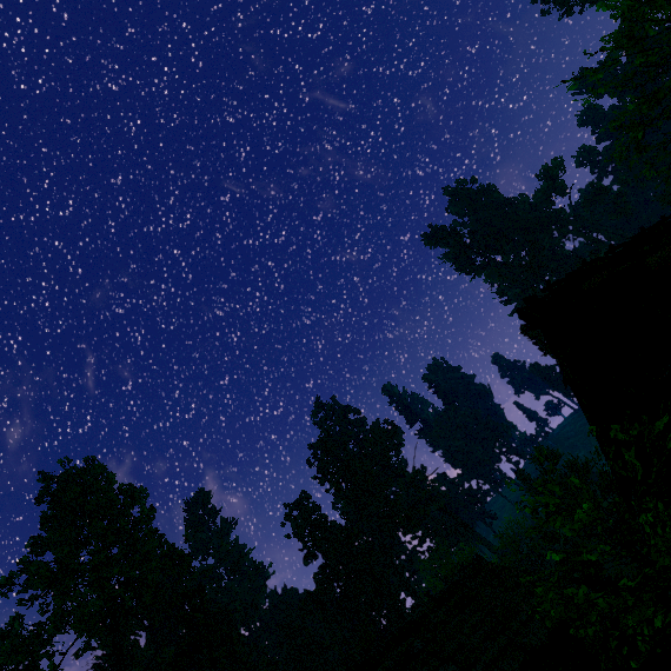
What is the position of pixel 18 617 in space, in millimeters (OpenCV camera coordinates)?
(-36629, 32559, 45065)

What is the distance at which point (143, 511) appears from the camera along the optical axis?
50.8m

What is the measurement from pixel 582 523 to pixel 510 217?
83172 mm

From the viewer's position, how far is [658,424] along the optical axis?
7.04 meters

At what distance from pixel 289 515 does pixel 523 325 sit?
48.6m

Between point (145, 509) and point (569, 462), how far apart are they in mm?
52938

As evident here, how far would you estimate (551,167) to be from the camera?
241ft

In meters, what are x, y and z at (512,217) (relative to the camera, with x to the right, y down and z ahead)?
(37.00, -24.72, 77.24)

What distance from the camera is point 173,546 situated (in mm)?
46061

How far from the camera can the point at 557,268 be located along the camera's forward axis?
74041mm

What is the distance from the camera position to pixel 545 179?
7516cm

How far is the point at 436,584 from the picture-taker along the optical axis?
5872 centimetres

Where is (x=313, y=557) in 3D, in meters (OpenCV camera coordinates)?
(-3.47, 35.97, 61.86)

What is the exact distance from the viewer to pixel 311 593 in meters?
54.0

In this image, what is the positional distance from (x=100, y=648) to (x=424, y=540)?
52.9 m

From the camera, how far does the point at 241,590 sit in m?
76.9
